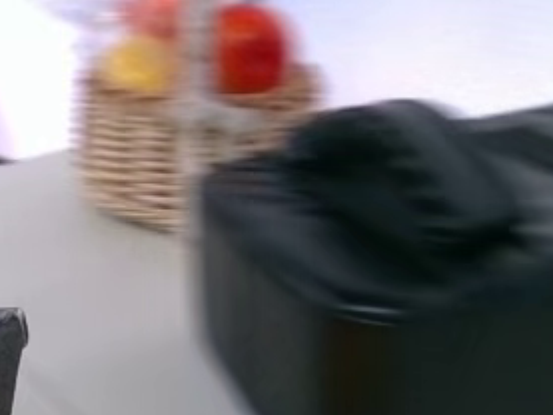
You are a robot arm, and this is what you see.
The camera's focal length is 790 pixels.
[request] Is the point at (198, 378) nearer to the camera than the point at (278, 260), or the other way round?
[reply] point at (278, 260)
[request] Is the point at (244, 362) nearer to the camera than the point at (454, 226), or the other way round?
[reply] point at (454, 226)
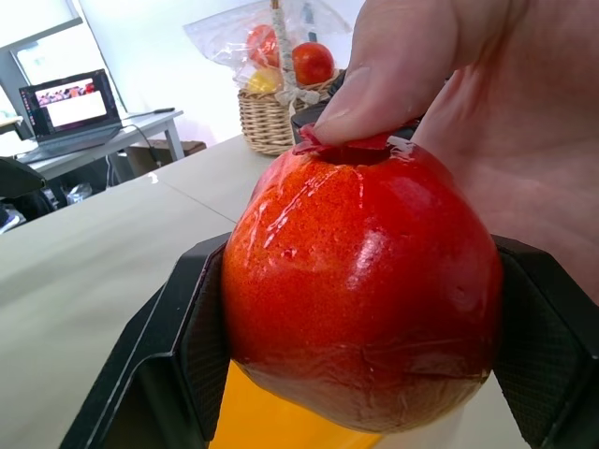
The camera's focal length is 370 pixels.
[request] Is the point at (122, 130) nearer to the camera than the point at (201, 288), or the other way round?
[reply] point at (201, 288)
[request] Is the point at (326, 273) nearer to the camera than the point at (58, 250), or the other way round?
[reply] point at (326, 273)
